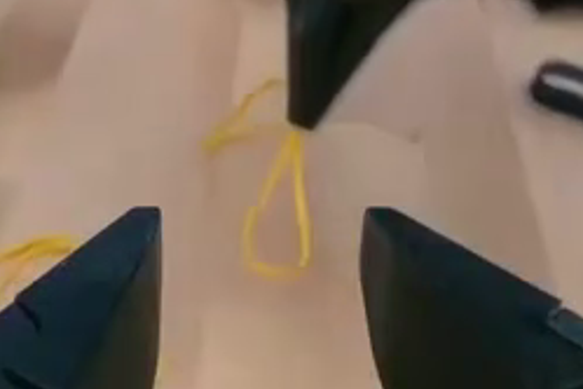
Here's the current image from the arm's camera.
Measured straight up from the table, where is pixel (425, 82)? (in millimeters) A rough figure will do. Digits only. 0
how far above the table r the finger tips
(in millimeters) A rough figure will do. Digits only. 174
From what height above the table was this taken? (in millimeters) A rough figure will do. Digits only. 262
